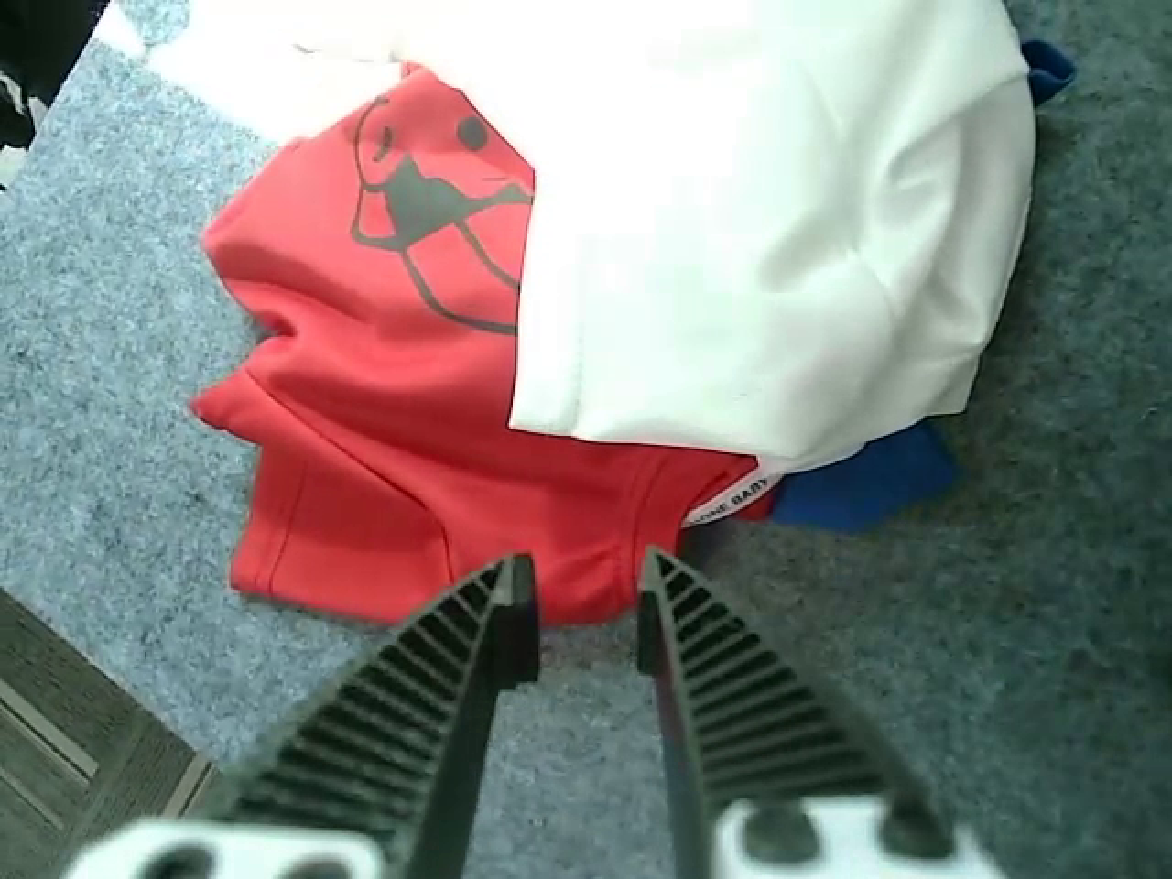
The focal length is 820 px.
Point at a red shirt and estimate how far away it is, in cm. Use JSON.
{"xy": [372, 246], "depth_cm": 25.1}
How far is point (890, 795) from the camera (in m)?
0.080
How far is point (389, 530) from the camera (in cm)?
28.0
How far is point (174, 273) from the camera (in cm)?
33.2
